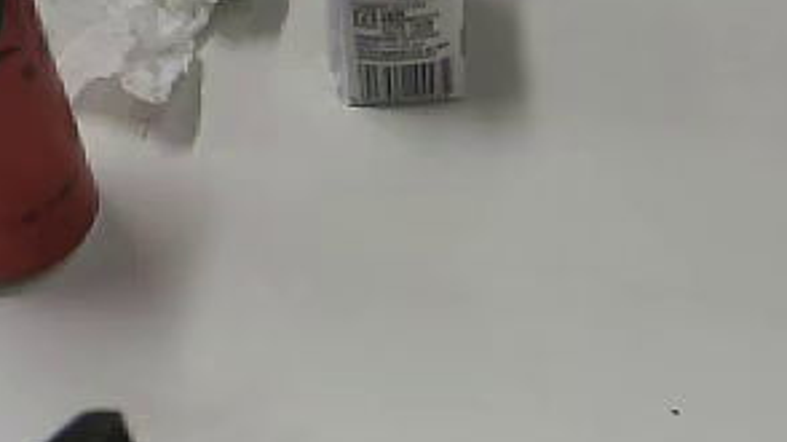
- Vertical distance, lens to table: 31.2 centimeters
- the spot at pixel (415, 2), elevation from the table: 4.4 centimeters
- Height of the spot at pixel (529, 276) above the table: 0.0 centimeters
